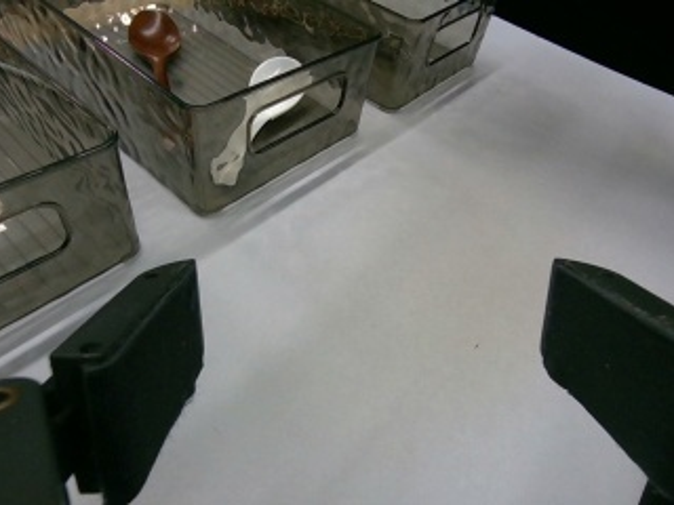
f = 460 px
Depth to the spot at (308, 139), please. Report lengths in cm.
30.6
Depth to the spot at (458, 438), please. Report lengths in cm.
21.2
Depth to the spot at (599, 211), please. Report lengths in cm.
33.8
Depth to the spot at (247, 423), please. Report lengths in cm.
20.2
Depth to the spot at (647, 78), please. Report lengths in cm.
54.8
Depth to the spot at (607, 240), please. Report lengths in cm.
31.8
